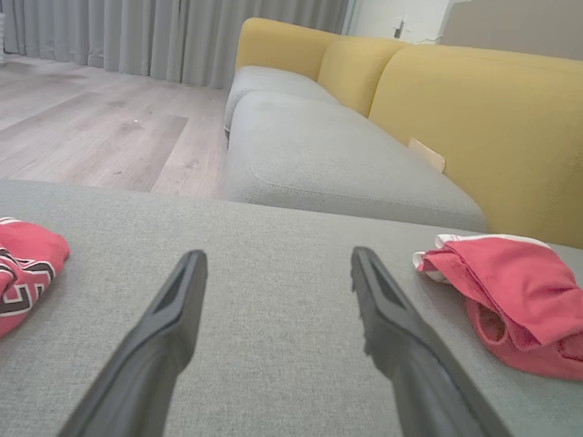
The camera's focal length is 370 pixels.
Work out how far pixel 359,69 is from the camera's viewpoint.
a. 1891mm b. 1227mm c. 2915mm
a
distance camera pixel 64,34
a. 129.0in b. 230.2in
a
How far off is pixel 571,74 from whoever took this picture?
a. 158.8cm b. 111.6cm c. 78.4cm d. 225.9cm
c
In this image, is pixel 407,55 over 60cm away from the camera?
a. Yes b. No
a
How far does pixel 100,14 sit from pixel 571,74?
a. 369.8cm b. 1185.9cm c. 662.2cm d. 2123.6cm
a
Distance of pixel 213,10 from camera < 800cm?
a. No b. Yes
b
